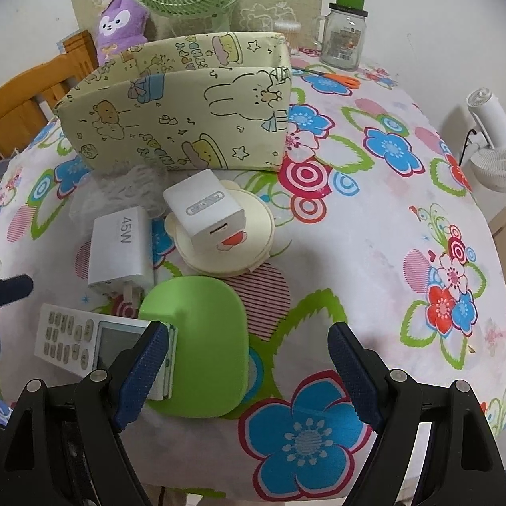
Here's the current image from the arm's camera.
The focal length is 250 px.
0.07 meters wide hole, the white charger at column 208, row 212 pass or not
Yep
The white charger at column 208, row 212 — depth?
0.149 meters
